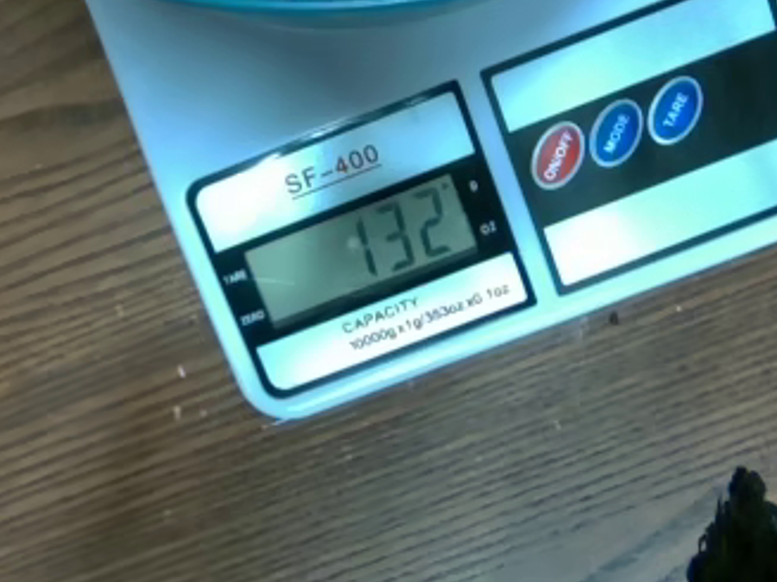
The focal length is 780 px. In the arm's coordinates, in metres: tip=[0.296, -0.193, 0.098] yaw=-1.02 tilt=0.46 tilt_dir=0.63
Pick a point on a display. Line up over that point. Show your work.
Display: at (407, 233)
Going straight down, the gripper lands at: (365, 402)
Error right in the picture ≈ 0.009 m
Error up in the picture ≈ 0.041 m
Picture right, in the arm's axes = (cos(yaw), sin(yaw)) = (cos(-1.02), sin(-1.02)) = (0.523, -0.852)
Picture up, in the arm's axes = (-sin(yaw), cos(yaw)) = (0.852, 0.523)
Move = error right · picture right + error up · picture up = 0.009 · (0.523, -0.852) + 0.041 · (0.852, 0.523) = (0.040, 0.014) m
New position = tip + move = (0.296, -0.193) + (0.040, 0.014) = (0.336, -0.179) m
Length of the move = √(0.040² + 0.014²) = 0.042 m
Lined up to begin with (within 0.02 m)? 0.042 ≥ 0.02, so no
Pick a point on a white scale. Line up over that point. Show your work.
White scale: at (443, 176)
Going straight down, the gripper lands at: (365, 402)
Error right in the picture ≈ 0.017 m
Error up in the picture ≈ 0.054 m
Picture right, in the arm's axes = (cos(yaw), sin(yaw)) = (cos(-1.02), sin(-1.02)) = (0.523, -0.852)
Picture up, in the arm's axes = (-sin(yaw), cos(yaw)) = (0.852, 0.523)
Move = error right · picture right + error up · picture up = 0.017 · (0.523, -0.852) + 0.054 · (0.852, 0.523) = (0.055, 0.014) m
New position = tip + move = (0.296, -0.193) + (0.055, 0.014) = (0.351, -0.179) m
Length of the move = √(0.055² + 0.014²) = 0.057 m
Lined up to begin with (within 0.02 m)? 0.057 ≥ 0.02, so no
